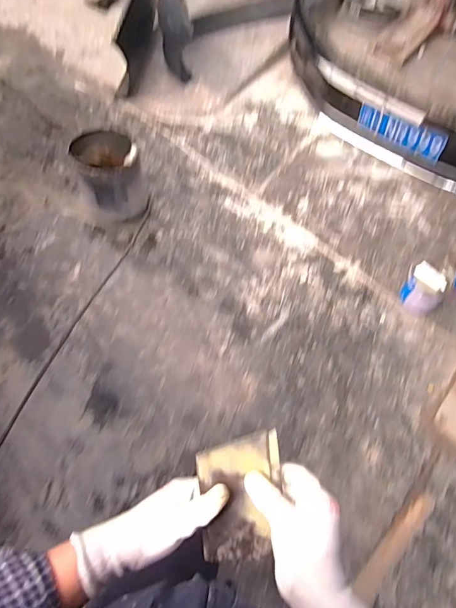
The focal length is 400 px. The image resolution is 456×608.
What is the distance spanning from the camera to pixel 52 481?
1371 mm

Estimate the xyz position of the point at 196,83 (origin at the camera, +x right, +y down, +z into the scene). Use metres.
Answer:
(-0.181, -1.278, 2.402)

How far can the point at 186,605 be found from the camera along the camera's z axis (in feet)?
1.088

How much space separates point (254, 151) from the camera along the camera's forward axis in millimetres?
2194

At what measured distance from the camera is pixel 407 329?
1.653 meters

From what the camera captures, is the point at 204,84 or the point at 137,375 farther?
the point at 204,84

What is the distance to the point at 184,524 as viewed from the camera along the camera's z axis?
15.34 inches

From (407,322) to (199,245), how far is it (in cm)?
97.9

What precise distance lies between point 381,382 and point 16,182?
6.514 feet

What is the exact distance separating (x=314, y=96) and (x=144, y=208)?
1.235 m

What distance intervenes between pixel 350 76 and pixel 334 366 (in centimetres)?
147.8

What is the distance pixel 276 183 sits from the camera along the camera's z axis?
6.824ft

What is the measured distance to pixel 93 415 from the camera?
1.481 meters

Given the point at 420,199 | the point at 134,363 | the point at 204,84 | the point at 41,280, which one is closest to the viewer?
the point at 134,363

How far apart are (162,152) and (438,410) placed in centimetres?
183.2

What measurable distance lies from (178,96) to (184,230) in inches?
37.93

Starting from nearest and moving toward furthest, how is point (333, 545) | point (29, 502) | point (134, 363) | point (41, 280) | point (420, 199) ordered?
point (333, 545)
point (29, 502)
point (134, 363)
point (41, 280)
point (420, 199)

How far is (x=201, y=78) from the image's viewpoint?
7.948 ft

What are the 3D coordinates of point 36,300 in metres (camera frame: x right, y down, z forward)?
(-0.809, -0.010, 1.739)

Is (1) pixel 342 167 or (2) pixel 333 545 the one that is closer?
(2) pixel 333 545

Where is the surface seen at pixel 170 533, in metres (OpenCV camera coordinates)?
(-0.056, 0.225, 0.387)

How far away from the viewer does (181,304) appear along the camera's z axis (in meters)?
1.730
